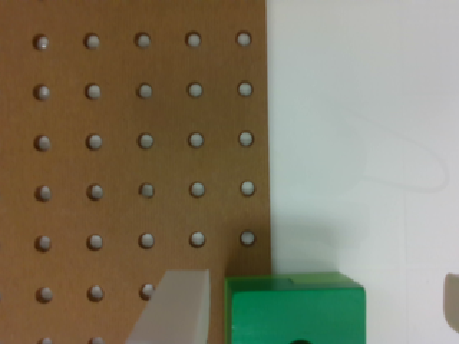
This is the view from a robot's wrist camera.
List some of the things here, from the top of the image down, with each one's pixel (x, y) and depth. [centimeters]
brown pegboard: [134, 141], 22.1 cm
green box: [327, 307], 19.2 cm

